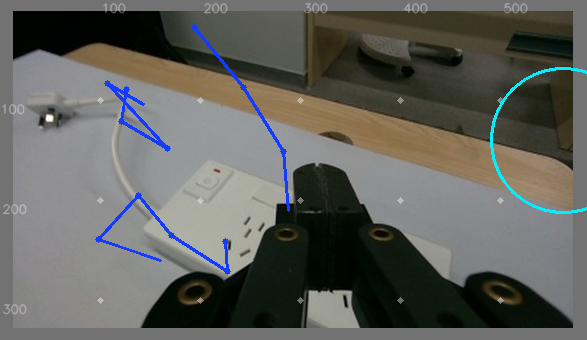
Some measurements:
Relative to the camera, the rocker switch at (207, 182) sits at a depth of 25 cm.
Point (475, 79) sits 168 cm from the camera.
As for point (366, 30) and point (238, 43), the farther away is point (238, 43).
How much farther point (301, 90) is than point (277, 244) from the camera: 149 cm.
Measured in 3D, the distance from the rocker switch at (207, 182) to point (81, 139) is 20 cm.
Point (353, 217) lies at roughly 8 cm from the camera.
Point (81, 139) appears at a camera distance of 33 cm.
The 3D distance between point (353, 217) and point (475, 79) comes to 200 cm.
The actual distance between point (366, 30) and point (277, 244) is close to 143 cm.
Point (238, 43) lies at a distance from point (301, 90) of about 42 cm.
